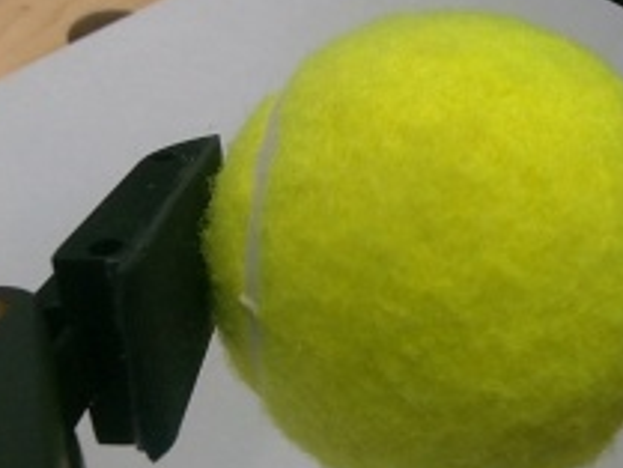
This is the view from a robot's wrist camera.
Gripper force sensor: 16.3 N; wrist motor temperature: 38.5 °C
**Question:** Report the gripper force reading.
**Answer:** The gripper force sensor reads 16.3 N.

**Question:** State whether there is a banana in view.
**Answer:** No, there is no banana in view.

**Question:** What's the depth of the fuzzy yellow-green tennis ball at (445, 245) in this frame?
**Answer:** 7.1 centimetres

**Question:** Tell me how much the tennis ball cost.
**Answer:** I can't tell what the tennis ball cost from a photo.

**Question:** Distance of the surface at (314, 177) from the lens?
**Answer:** 7.8 centimetres

**Question:** Tell me whether the surface at (517, 377) is closer to the camera than the surface at (225, 73).
**Answer:** yes

**Question:** For this image, determine the depth of the surface at (335, 70).
**Answer:** 8.2 centimetres

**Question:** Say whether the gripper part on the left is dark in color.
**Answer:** Yes, it's dark.

